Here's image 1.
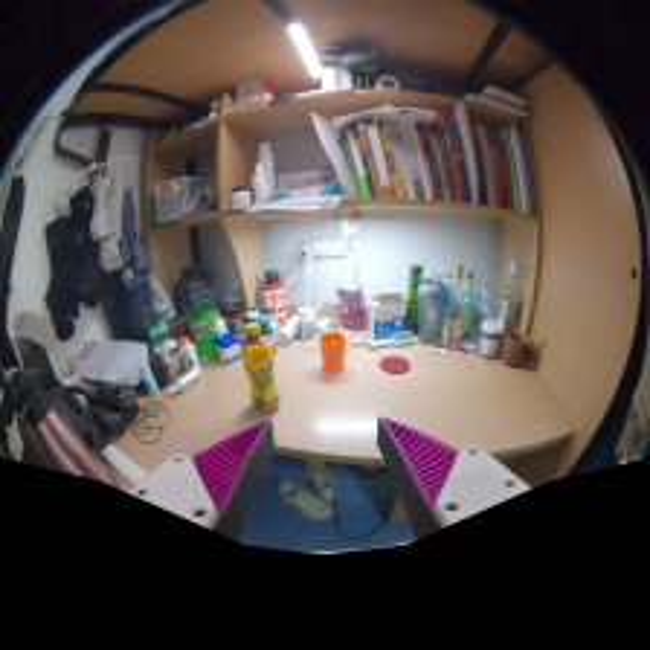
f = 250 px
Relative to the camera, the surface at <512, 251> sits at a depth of 72.7 cm.
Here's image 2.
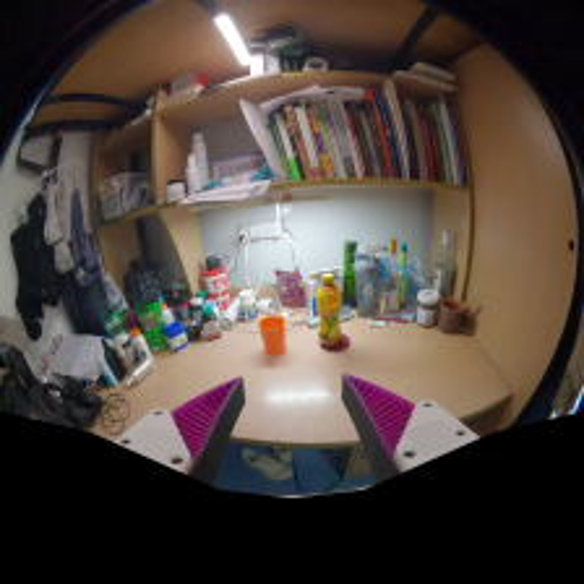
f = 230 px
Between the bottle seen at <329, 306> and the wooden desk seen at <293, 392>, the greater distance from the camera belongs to the bottle.
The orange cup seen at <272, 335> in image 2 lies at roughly 61.3 cm from the camera.
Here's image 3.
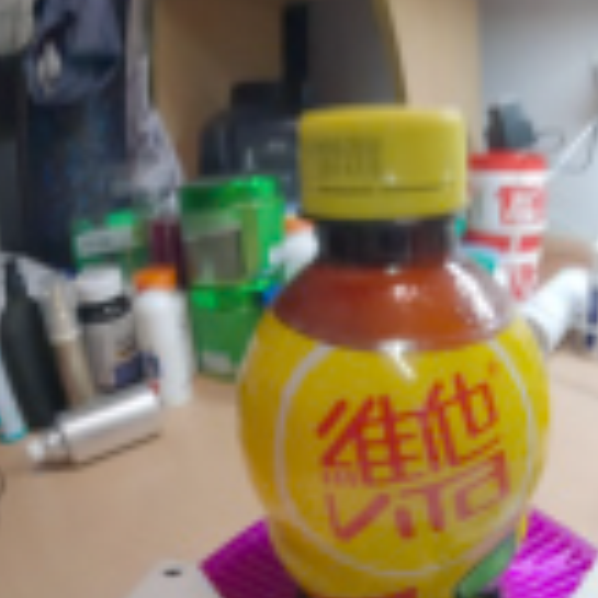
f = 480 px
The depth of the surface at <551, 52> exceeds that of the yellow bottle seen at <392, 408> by 49.7 cm.
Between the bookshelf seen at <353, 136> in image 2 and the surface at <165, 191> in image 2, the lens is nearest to the bookshelf seen at <353, 136> in image 2.
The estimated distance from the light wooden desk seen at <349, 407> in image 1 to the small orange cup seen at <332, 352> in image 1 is 16.9 cm.
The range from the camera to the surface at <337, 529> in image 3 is 6.5 cm.
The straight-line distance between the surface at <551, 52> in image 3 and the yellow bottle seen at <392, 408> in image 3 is 70.9 cm.
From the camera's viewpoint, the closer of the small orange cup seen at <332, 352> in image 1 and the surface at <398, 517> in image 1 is the small orange cup seen at <332, 352> in image 1.
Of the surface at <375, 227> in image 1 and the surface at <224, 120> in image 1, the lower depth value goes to the surface at <224, 120> in image 1.
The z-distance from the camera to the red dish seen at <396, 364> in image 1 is 72.3 cm.
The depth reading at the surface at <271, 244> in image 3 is 41.4 cm.
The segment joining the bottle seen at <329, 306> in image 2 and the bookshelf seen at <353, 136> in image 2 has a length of 47.1 cm.
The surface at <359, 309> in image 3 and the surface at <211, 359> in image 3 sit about 39.0 cm from each other.
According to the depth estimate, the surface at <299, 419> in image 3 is 6.4 cm from the camera.
